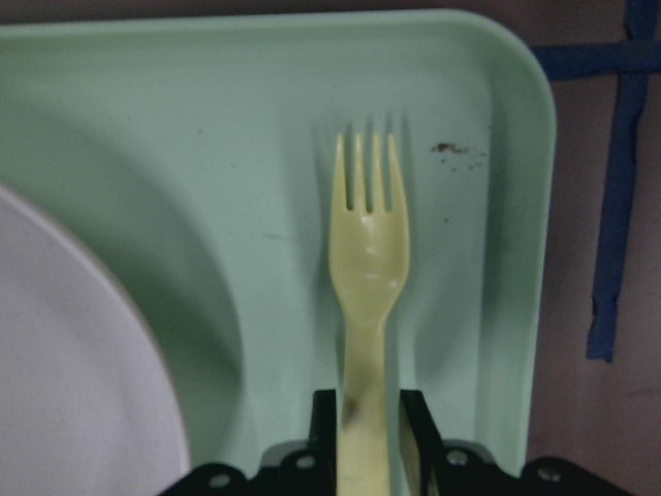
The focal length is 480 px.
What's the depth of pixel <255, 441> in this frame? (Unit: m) 0.180 metres.
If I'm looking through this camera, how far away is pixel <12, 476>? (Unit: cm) It's about 17.3 centimetres away.
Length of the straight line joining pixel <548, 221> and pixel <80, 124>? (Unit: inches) Close to 6.1 inches.
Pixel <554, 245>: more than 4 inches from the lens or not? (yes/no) yes
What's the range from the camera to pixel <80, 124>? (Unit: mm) Depth: 146 millimetres.
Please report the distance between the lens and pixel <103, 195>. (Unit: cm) Roughly 15.2 centimetres from the viewpoint.
